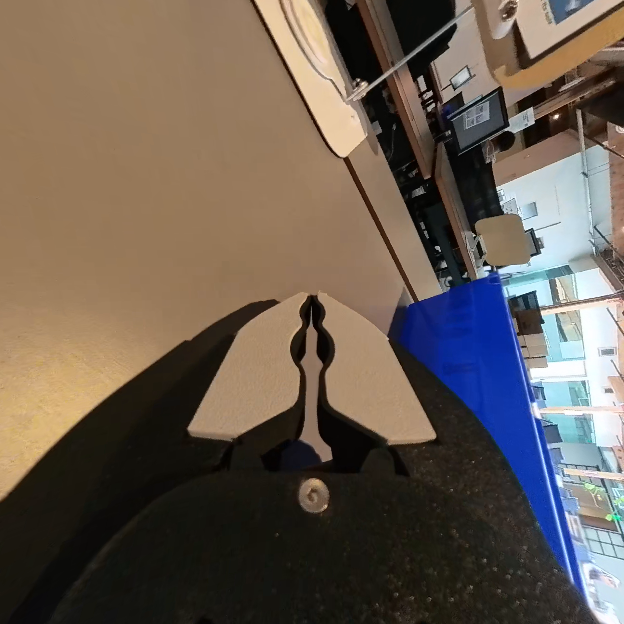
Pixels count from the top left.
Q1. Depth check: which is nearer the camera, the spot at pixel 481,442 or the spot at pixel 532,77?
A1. The spot at pixel 481,442.

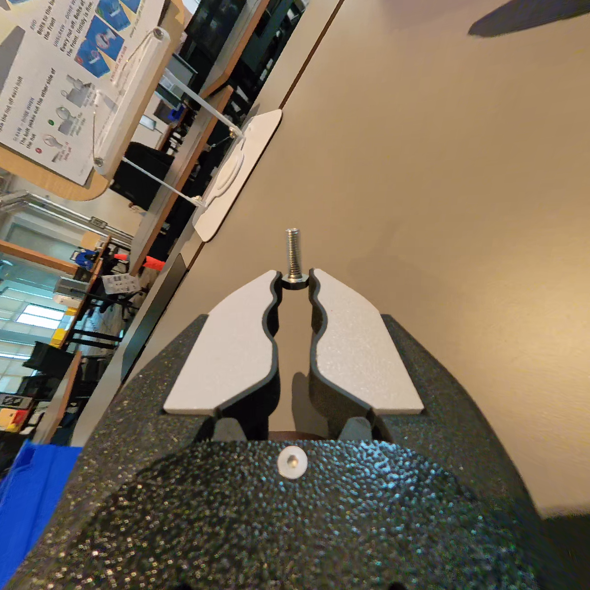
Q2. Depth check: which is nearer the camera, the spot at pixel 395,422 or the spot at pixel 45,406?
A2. The spot at pixel 395,422.

